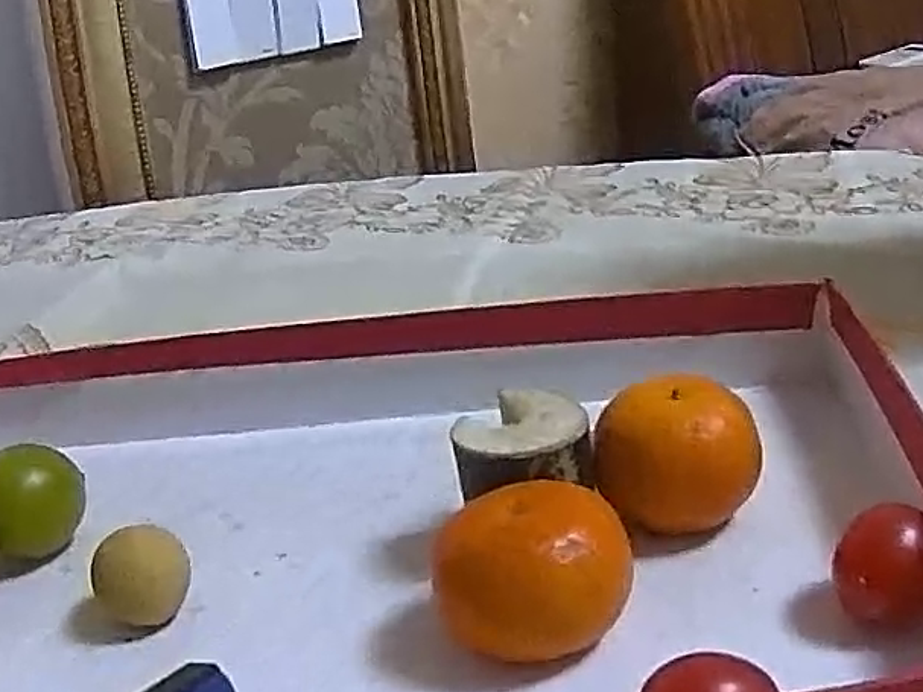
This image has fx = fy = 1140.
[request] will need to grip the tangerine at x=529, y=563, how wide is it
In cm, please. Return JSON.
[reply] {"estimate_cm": 4.3}
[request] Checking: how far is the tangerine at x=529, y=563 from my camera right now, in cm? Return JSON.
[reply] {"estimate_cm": 23.6}
